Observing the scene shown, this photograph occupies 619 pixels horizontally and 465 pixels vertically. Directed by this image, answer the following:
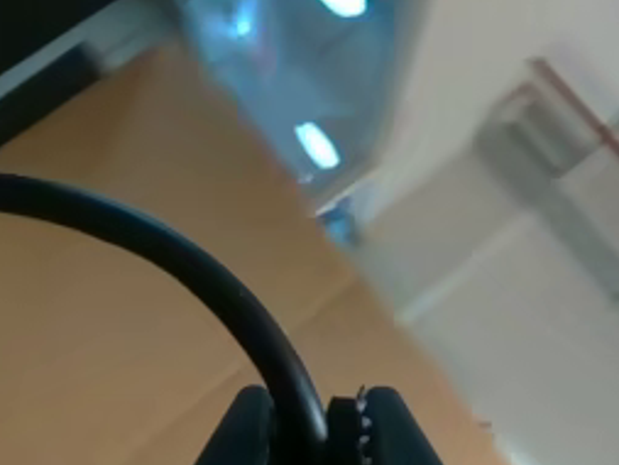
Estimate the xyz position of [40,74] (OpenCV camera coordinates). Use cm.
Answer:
(-36.5, -21.5, 106.5)

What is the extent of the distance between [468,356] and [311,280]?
126.92 inches

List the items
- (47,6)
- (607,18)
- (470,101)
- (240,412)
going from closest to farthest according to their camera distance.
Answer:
(240,412), (47,6), (607,18), (470,101)

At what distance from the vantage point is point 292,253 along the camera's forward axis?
1.02 meters

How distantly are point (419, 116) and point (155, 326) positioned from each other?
184.8 centimetres

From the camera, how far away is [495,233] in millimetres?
4186

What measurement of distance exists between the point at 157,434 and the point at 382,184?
2.56 metres

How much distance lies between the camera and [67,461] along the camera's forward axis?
96.3cm

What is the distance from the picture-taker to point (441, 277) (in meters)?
4.16

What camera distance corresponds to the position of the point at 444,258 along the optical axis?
13.703 feet

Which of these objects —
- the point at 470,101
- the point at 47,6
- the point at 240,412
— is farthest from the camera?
the point at 470,101

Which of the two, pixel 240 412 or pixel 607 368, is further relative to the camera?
pixel 607 368

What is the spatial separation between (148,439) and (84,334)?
14.8 cm

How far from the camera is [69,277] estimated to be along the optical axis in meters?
1.00

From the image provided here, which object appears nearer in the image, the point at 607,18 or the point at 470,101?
the point at 607,18

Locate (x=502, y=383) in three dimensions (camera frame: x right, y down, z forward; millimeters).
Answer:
(970, 745, 4065)

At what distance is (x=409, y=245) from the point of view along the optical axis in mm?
4185

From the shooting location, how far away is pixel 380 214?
13.760 feet

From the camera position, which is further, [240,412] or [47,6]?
[47,6]

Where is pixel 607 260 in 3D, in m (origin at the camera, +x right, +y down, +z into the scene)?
(1.468, 0.133, 3.916)

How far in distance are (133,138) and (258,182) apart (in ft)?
0.57

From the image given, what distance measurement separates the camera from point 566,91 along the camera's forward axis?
3.44 metres

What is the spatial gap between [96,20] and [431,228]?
3287mm
